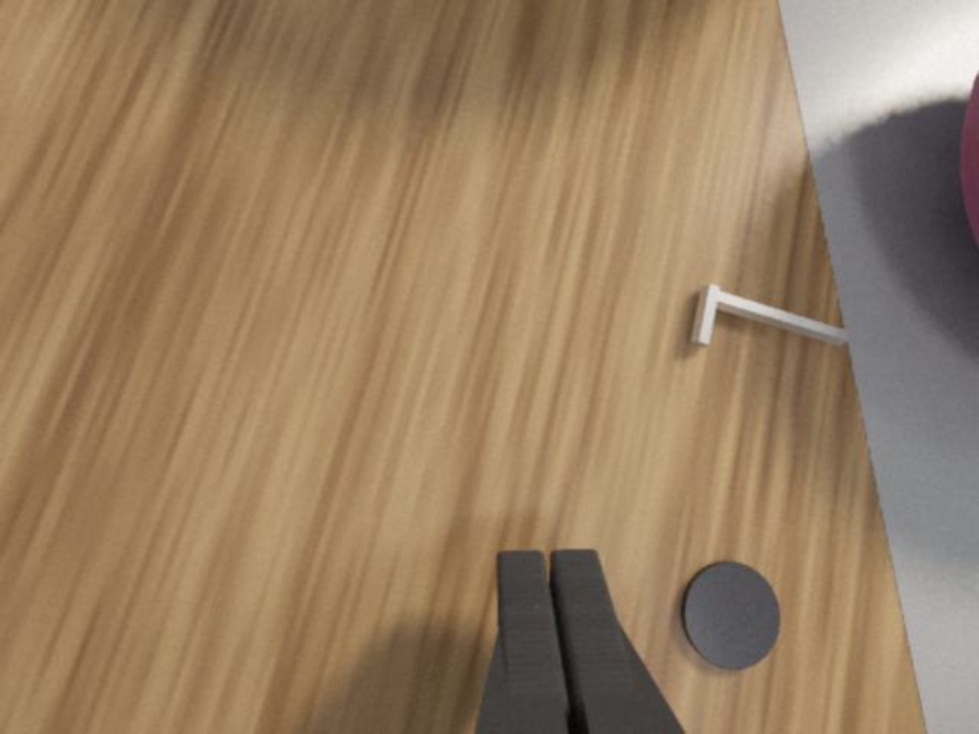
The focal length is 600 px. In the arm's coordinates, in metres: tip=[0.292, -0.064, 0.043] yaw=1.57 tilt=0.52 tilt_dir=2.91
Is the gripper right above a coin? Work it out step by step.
Coin: at (730, 615)
Where the gripper would land: (533, 578)
Offset right in the image ≈ 0.041 m
Offset up in the image ≈ -0.009 m
Image right, in the arm's axes = (cos(yaw), sin(yaw)) = (cos(1.57), sin(1.57)) = (0.001, 1.000)
Image up, in the arm's axes = (-sin(yaw), cos(yaw)) = (-1.000, 0.001)
Move = offset right × image right + offset up × image up = 0.041 × (0.001, 1.000) + (-0.009) × (-1.000, 0.001) = (0.009, 0.041) m
Target = tip + move = (0.292, -0.064) + (0.009, 0.041) = (0.301, -0.023) m
Length of the move = √(0.009² + 0.041²) = 0.042 m
Lined up (within 0.02 m)? 0.042 ≥ 0.02, so no
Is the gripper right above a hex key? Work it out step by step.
Hex key: at (757, 314)
Where the gripper would land: (533, 578)
Offset right in the image ≈ 0.053 m
Offset up in the image ≈ 0.055 m
Image right, in the arm's axes = (cos(yaw), sin(yaw)) = (cos(1.57), sin(1.57)) = (0.001, 1.000)
Image up, in the arm's axes = (-sin(yaw), cos(yaw)) = (-1.000, 0.001)
Move = offset right × image right + offset up × image up = 0.053 × (0.001, 1.000) + 0.055 × (-1.000, 0.001) = (-0.055, 0.053) m
Target = tip + move = (0.292, -0.064) + (-0.055, 0.053) = (0.237, -0.011) m
Length of the move = √((-0.055)² + 0.053²) = 0.076 m
Lined up (within 0.02 m)? 0.076 ≥ 0.02, so no
